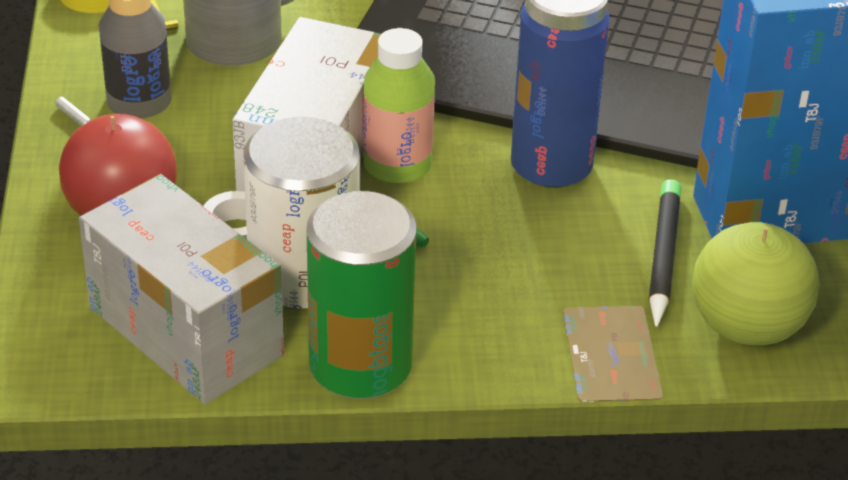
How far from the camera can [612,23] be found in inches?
58.60

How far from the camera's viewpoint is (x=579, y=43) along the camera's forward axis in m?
1.265

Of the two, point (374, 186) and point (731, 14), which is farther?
point (374, 186)

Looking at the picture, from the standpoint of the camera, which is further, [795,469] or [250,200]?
[795,469]

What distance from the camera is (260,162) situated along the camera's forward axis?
3.909 feet

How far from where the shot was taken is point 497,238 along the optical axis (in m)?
1.310

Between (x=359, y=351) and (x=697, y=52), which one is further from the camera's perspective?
(x=697, y=52)

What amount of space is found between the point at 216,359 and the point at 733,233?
33.9 cm

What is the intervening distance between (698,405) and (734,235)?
0.365 feet

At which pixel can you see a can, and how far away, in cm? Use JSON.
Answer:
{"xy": [293, 189], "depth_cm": 117.8}

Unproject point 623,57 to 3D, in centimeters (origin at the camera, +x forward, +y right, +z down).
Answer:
(145.4, 15.4, -14.0)

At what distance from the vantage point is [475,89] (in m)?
1.420

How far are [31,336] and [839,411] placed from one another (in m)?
0.523

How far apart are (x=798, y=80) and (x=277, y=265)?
0.355 m

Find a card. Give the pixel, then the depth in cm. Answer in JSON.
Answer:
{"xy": [612, 353], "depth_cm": 122.6}

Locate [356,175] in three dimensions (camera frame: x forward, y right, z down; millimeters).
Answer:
(1205, -43, -41)

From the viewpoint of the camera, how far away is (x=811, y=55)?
3.948ft

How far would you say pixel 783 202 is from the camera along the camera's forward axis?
1284 millimetres

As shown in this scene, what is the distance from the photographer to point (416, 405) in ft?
3.896
